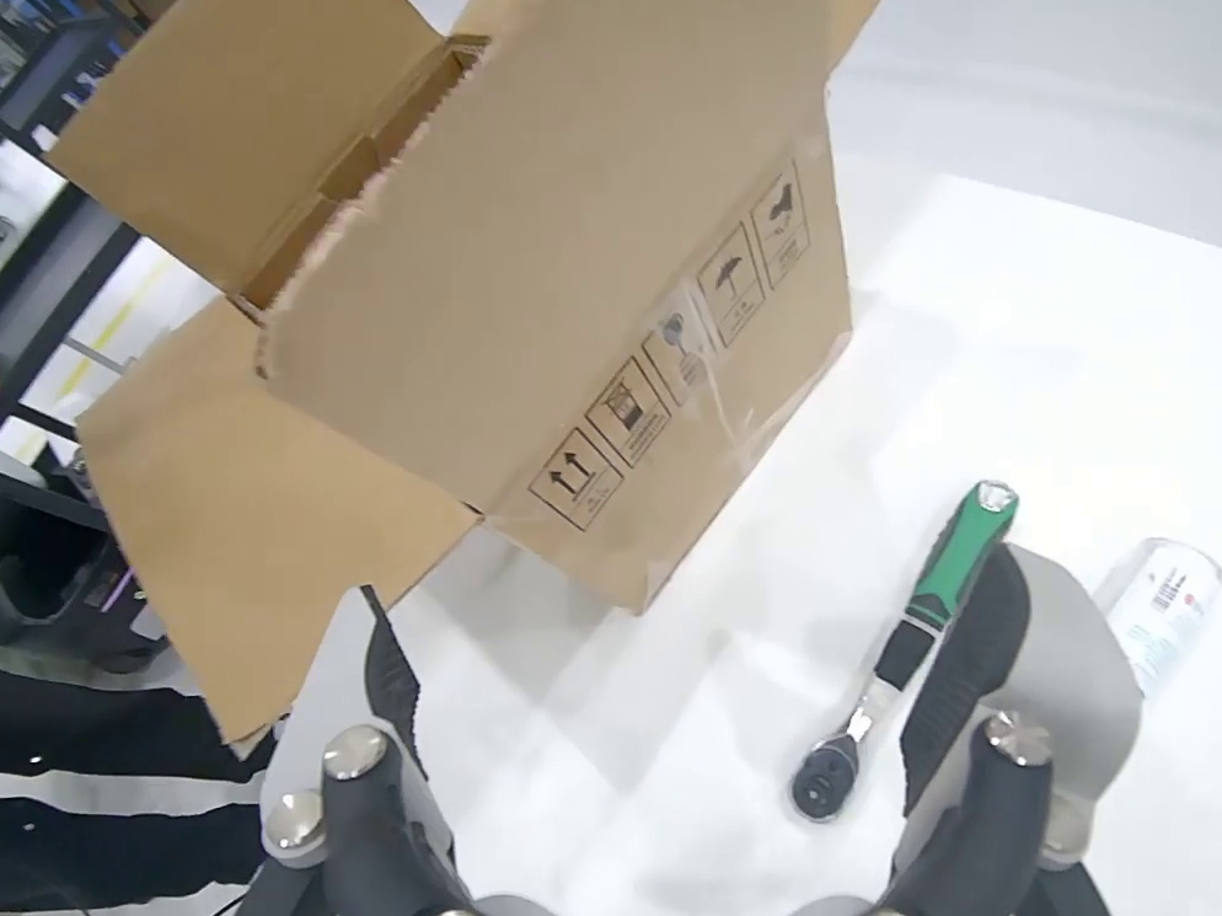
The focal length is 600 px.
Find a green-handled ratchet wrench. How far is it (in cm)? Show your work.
Pixel: (824, 781)
Opposite edges: (804, 814), (1002, 483)
Size in pixels = sqrt((1002 - 804)^2 + (814 - 483)^2) = 386 px
Physical size: about 19.7 cm
Depth = focal length * physical size / size in pixels = 600 * 19.7 / 386 = 30.6 cm
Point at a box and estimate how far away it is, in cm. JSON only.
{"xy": [556, 257], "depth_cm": 17.9}
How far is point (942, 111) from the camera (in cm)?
125.6
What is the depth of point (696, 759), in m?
0.333
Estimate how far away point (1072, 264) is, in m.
0.357
